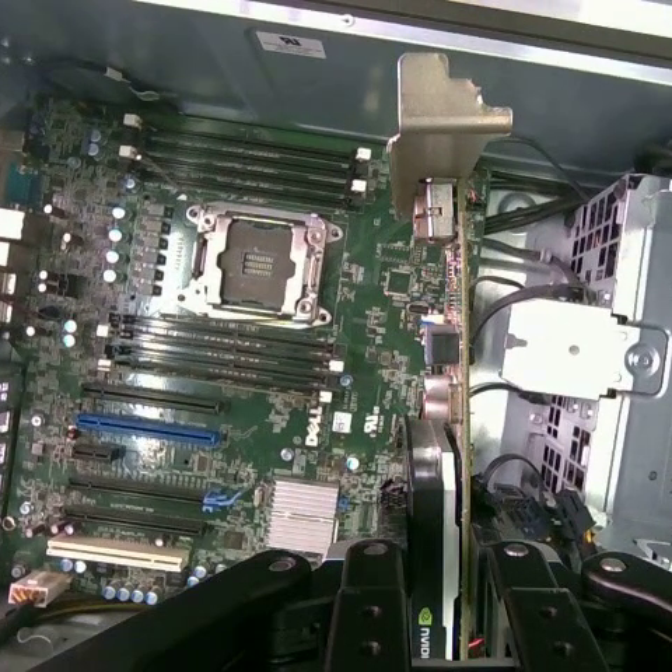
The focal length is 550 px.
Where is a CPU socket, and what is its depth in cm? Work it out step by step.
Location: (258, 255)
Opposite edges: (194, 257), (321, 273)
Span in the image = sqrt((321 - 194)^2 + (273 - 257)^2) = 128 px
Actual span ≈ 8.4 cm
Distance = focal length * actual span / span in the image = 550 * 8.4 / 128 = 36.1 cm
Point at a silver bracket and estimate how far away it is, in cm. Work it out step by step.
Location: (566, 349)
Opposite edges: (506, 340), (664, 363)
Span in the image = sqrt((664 - 506)^2 + (363 - 340)^2) = 160 px
Actual span ≈ 8.5 cm
Distance = focal length * actual span / span in the image = 550 * 8.5 / 160 = 29.2 cm
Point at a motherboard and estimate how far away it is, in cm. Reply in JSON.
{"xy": [238, 318], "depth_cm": 35.9}
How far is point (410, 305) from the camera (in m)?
0.359
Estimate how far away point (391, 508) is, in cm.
14.2
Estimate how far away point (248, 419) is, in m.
0.363
